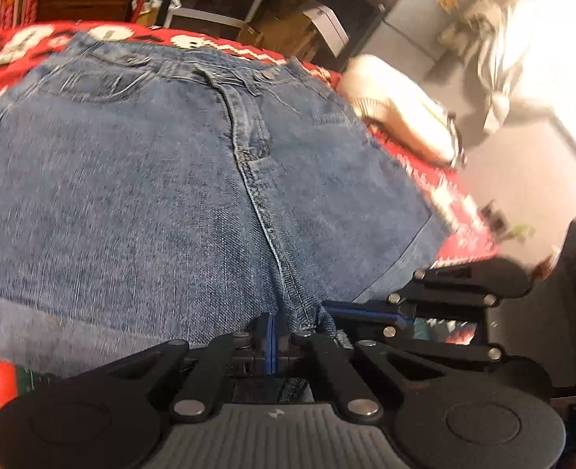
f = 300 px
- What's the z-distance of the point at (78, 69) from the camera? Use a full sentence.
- The estimated depth of the point at (78, 69) from the camera is 202 millimeters.
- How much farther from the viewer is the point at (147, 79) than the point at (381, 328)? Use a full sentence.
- From the viewpoint, the point at (147, 79) is farther than the point at (381, 328) by approximately 68 millimeters.
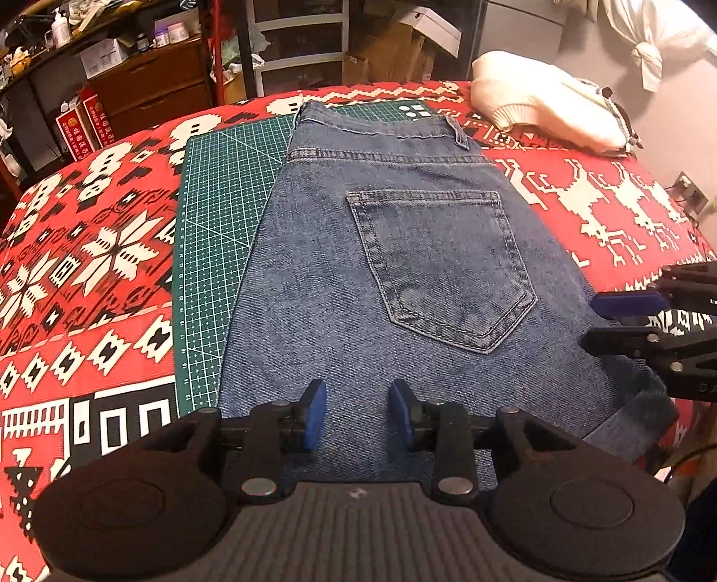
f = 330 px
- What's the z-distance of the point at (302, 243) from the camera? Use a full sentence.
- The estimated depth of the point at (302, 243) from the camera is 209 millimeters.
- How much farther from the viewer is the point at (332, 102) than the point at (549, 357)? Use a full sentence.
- From the viewpoint, the point at (332, 102) is farther than the point at (549, 357) by approximately 194 millimeters.
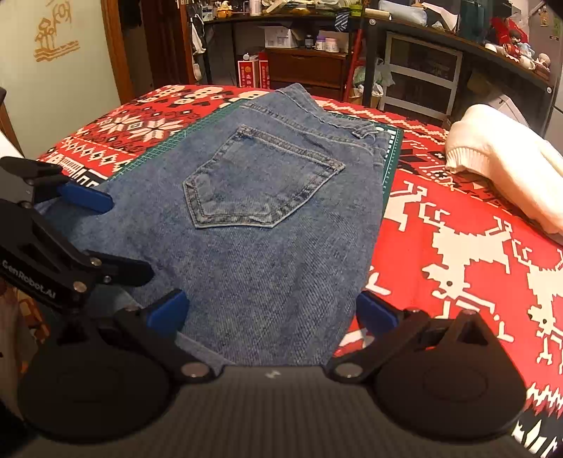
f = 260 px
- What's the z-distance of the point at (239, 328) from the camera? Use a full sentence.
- The estimated depth of the point at (239, 328) from the camera is 137 millimeters.
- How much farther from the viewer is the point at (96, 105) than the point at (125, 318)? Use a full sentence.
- From the viewpoint, the point at (96, 105) is farther than the point at (125, 318) by approximately 1020 millimeters.
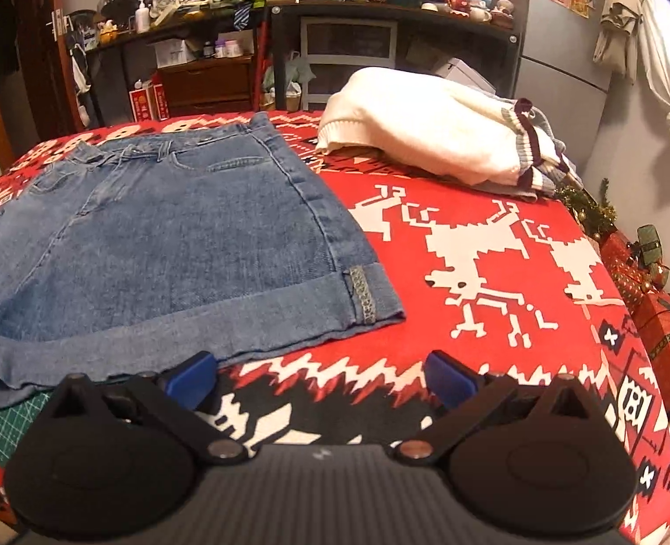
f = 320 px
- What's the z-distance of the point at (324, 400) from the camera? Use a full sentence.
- The estimated depth of the point at (324, 400) from the camera is 144 millimeters.
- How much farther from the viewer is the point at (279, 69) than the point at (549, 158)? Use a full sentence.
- From the viewpoint, the point at (279, 69) is farther than the point at (549, 158) by approximately 835 millimeters.
